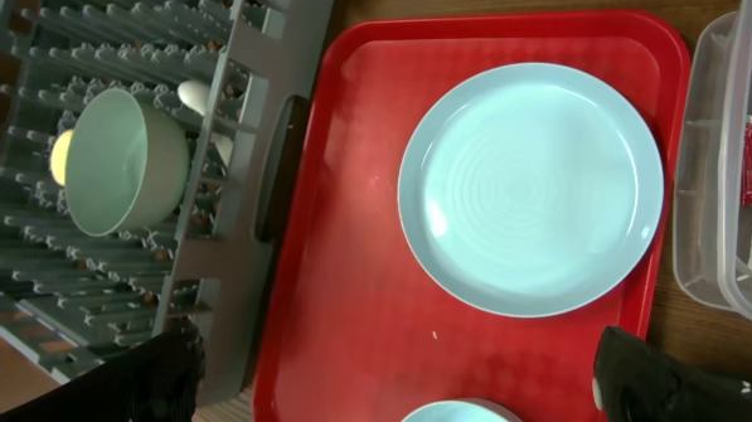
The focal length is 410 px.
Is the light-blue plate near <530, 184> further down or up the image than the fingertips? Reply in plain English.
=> The light-blue plate near <530, 184> is further up in the image.
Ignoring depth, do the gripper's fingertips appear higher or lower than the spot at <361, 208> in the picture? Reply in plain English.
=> The gripper's fingertips are lower in the picture.
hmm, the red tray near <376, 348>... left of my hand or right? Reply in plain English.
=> That's left.
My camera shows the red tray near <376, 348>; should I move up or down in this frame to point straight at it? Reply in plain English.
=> Should be down.
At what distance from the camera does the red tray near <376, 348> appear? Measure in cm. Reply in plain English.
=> The red tray near <376, 348> sits about 34.5 cm away.
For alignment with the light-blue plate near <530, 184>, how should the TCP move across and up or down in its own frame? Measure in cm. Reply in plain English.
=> In the gripper's frame, pointing the fingers straight at the light-blue plate near <530, 184> calls for a shift of 9.7 cm right and 5.0 cm down.
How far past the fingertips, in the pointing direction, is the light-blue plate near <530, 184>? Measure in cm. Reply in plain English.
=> It's 21.1 cm.
